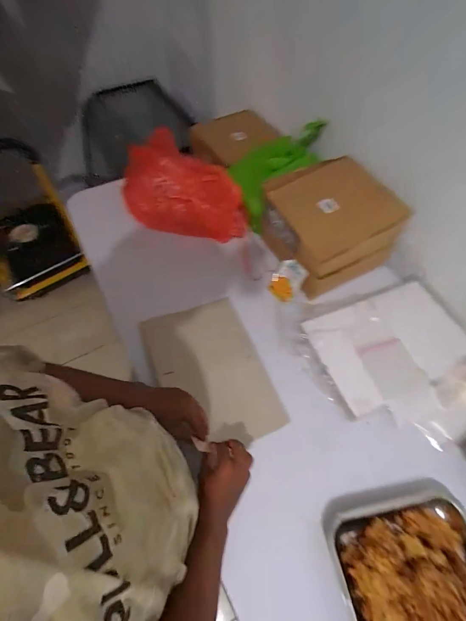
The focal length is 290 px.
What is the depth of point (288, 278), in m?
0.792
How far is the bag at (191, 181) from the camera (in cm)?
87.0
